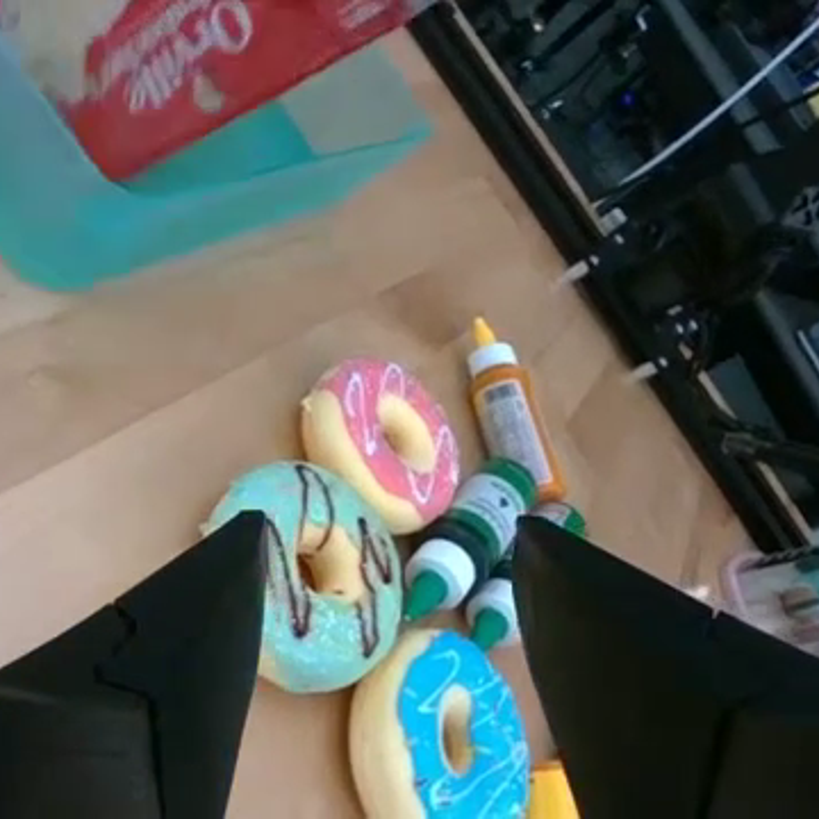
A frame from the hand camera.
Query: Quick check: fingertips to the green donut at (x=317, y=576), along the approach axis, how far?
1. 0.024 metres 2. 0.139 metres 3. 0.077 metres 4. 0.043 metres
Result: 2. 0.139 metres
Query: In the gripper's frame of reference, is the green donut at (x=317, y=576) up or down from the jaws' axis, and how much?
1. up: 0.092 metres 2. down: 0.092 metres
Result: 2. down: 0.092 metres
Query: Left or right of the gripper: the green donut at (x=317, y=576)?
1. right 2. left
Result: 2. left
